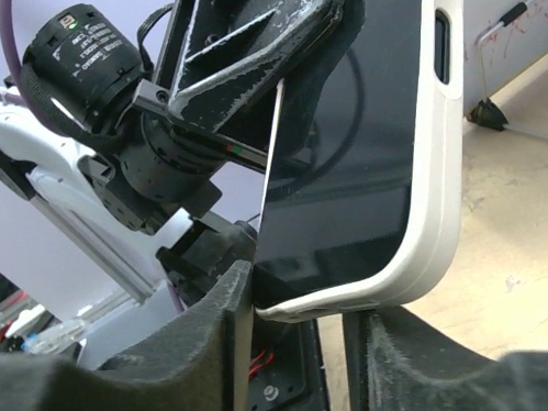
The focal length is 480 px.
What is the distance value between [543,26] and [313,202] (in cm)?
51.4

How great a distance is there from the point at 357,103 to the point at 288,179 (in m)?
0.032

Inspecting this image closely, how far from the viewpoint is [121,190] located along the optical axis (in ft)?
1.077

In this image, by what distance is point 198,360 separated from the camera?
0.073 m

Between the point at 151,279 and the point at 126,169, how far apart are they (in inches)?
20.79

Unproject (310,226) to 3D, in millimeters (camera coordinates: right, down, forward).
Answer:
(9, 5, 119)

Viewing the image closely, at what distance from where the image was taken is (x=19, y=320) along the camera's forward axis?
125.7 centimetres

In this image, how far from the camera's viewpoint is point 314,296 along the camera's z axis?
10.9 centimetres

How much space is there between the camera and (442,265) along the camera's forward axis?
8.5 centimetres

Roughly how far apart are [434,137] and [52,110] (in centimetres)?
26.4

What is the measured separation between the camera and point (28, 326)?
3.835 ft

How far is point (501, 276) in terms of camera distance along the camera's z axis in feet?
1.246

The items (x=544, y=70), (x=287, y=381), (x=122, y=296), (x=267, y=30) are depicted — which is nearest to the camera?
(x=267, y=30)

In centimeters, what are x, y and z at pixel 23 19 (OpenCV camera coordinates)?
(-30.4, -22.7, 60.6)

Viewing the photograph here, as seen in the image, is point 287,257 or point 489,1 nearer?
point 287,257

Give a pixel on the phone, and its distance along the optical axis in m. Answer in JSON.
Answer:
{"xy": [347, 117], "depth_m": 0.119}

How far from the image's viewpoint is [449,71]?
9.5cm

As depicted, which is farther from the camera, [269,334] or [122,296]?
[122,296]
